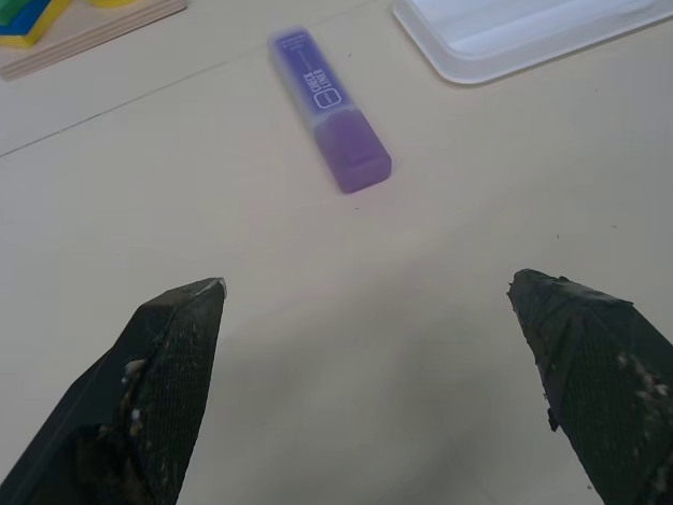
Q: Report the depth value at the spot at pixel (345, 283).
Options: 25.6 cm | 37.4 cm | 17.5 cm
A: 17.5 cm
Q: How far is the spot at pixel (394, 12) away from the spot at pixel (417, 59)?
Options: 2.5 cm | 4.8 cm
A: 4.8 cm
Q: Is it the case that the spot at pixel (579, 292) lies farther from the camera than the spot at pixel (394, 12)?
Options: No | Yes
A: No
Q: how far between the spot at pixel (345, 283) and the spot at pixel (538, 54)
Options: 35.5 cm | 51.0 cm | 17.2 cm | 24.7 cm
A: 17.2 cm
